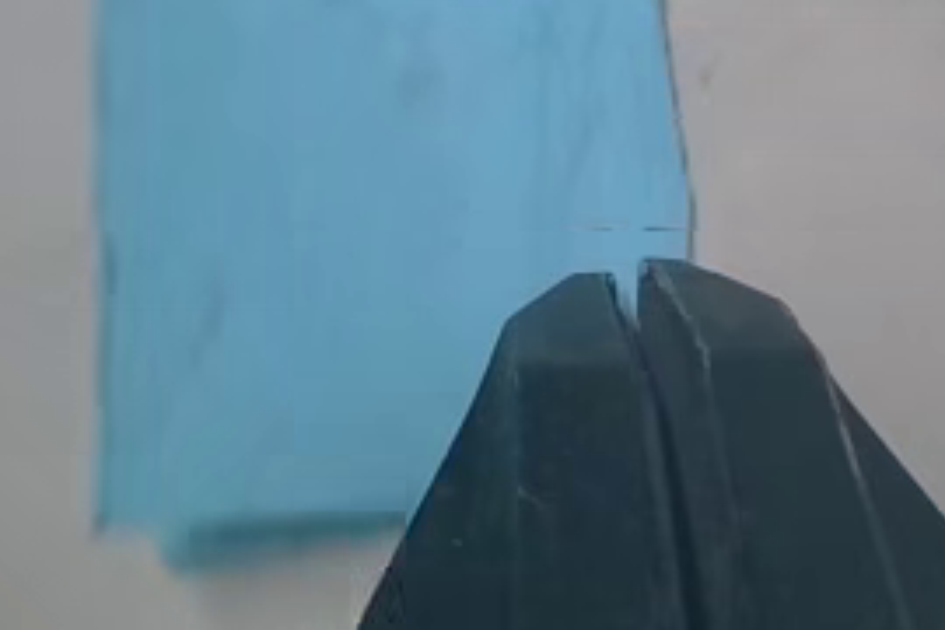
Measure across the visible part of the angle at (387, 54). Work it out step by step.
Actual size ≈ 5.3 cm
Endpoints: (91, 57), (665, 52)
Size in the image = sqrt((665 - 91)^2 + (57 - 52)^2) = 574 px
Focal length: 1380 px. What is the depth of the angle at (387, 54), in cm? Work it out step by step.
Distance from the camera = focal length * actual size / size in the image = 1380 * 5.3 / 574 = 12.7 cm
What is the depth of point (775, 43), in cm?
12.8
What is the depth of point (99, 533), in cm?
11.0
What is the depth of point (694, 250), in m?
0.118
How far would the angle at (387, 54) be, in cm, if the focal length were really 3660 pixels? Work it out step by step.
Distance from the camera = focal length * actual size / size in the image = 3660 * 5.3 / 574 = 33.8 cm
